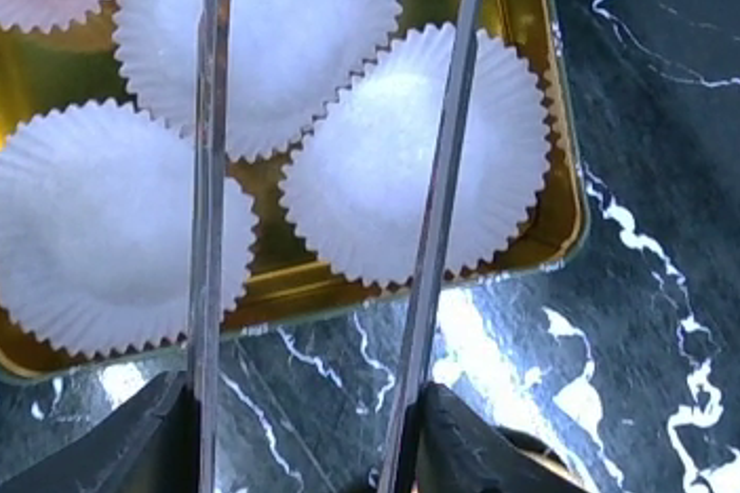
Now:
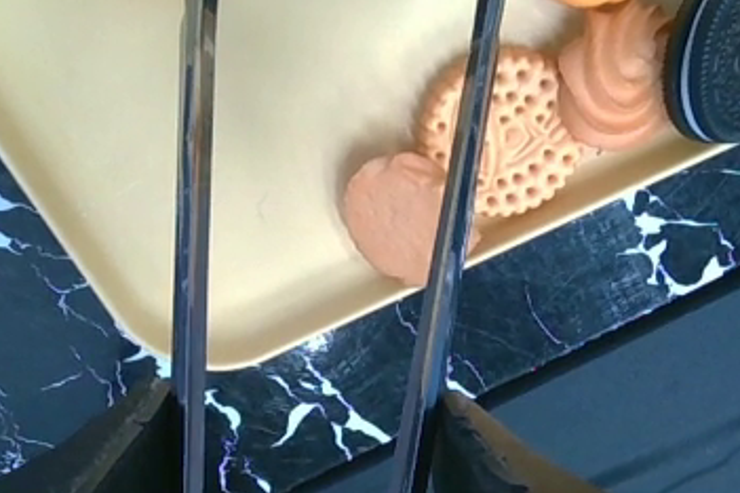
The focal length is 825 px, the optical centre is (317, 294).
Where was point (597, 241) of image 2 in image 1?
out of view
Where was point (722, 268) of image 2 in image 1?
out of view
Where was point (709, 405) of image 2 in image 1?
out of view
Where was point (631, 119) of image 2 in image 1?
out of view
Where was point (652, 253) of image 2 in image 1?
out of view
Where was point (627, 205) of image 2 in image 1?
out of view
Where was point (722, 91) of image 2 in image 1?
out of view
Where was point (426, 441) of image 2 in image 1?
on the gripper
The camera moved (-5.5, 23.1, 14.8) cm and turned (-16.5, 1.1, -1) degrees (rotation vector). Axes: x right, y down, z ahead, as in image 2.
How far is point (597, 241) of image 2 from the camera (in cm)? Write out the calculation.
Same point in image 1: out of view, so can't triangulate
Depth ≈ 26.4 cm
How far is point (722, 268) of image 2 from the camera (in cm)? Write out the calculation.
Same point in image 1: out of view, so can't triangulate
Depth ≈ 27.0 cm
